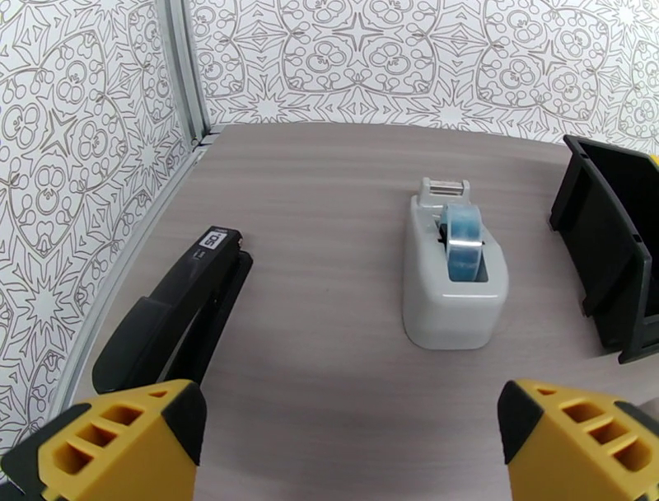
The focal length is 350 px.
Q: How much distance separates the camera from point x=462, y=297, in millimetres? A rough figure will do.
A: In this image, the depth of point x=462, y=297 is roughly 168 millimeters.
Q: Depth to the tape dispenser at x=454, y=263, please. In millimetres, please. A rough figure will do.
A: The tape dispenser at x=454, y=263 sits 182 millimeters from the camera.
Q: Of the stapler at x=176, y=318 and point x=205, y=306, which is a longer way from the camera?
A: Depth comparison of the stapler at x=176, y=318 and point x=205, y=306: the farther is point x=205, y=306.
